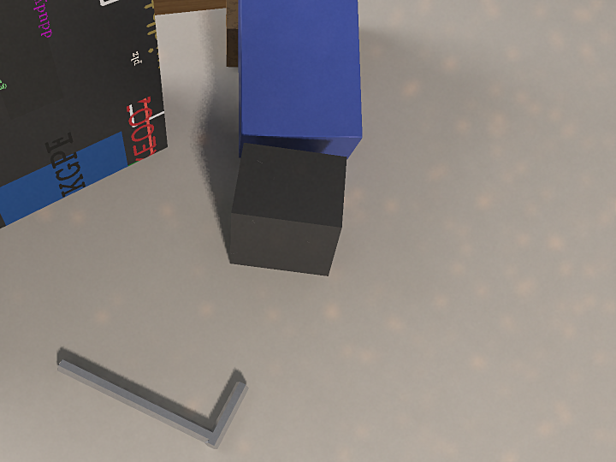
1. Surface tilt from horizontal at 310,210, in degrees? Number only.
0
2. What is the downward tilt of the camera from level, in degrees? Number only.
57
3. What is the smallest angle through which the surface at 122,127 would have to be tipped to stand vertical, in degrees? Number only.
0
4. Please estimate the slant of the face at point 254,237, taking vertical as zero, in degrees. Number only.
0
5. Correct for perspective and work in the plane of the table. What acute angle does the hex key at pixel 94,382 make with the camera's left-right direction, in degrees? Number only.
24
